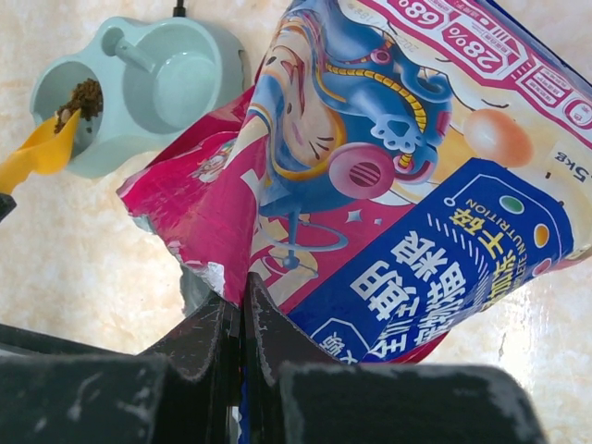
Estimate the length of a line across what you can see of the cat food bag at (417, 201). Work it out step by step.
Actual size ≈ 16.3 cm
Opposite edges: (264, 59), (513, 290)
Size in pixels = √((513 − 264)² + (290 − 59)²) = 340 px
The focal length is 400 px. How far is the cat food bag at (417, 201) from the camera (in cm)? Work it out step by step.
Depth = focal length × actual size / size in pixels = 400 × 16.3 / 340 = 19.2 cm
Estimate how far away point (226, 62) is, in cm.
42.2
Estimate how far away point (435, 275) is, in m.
0.177
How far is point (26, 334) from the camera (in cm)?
61.5
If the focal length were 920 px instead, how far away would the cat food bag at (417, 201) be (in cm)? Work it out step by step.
Depth = focal length × actual size / size in pixels = 920 × 16.3 / 340 = 44.1 cm
